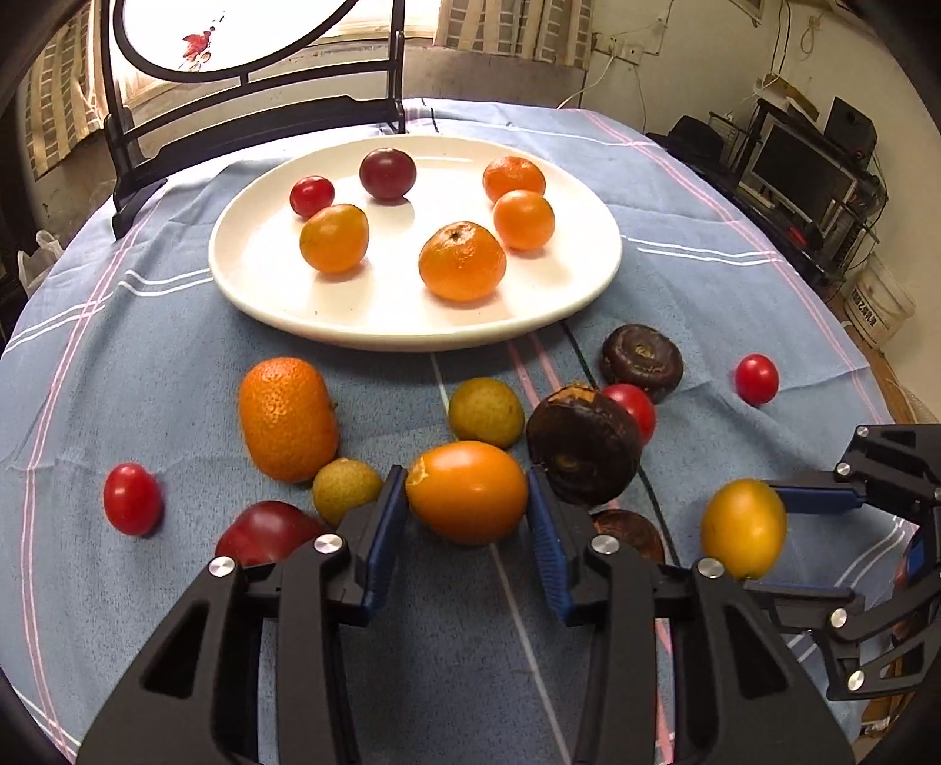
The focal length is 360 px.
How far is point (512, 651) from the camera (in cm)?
9.6
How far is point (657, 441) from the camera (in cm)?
15.1
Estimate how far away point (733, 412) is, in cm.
15.2
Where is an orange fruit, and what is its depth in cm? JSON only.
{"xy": [466, 492], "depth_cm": 10.1}
